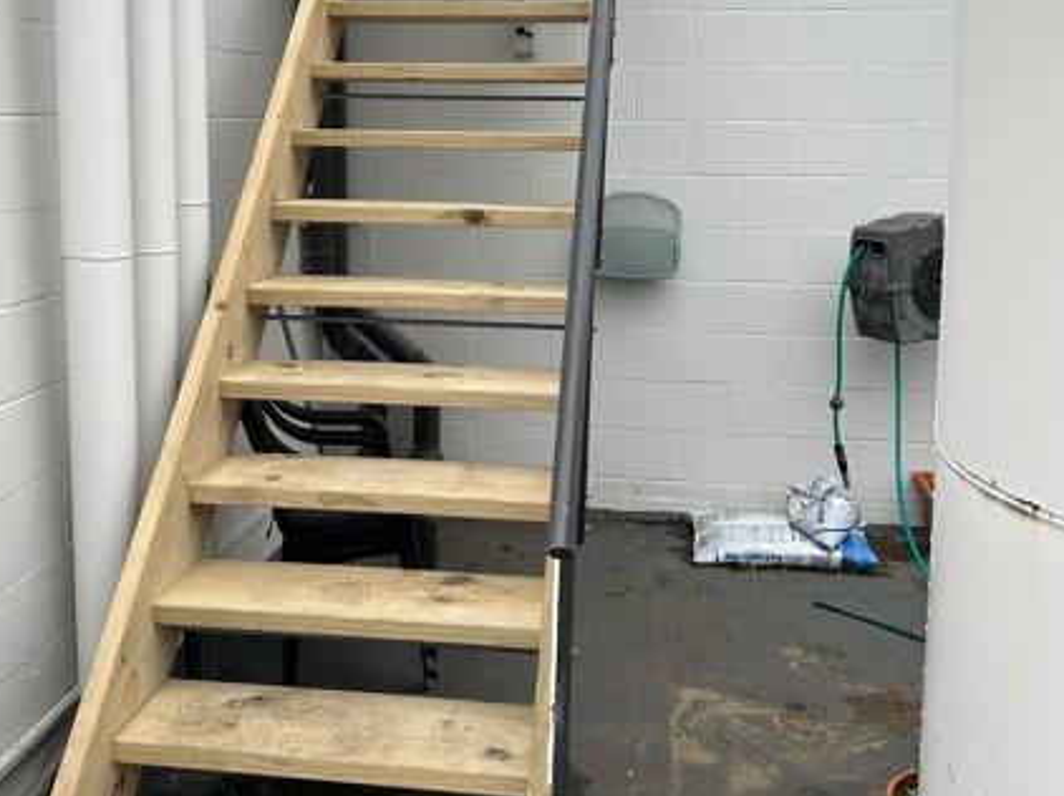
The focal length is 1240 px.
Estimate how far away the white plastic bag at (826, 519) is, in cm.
430.5
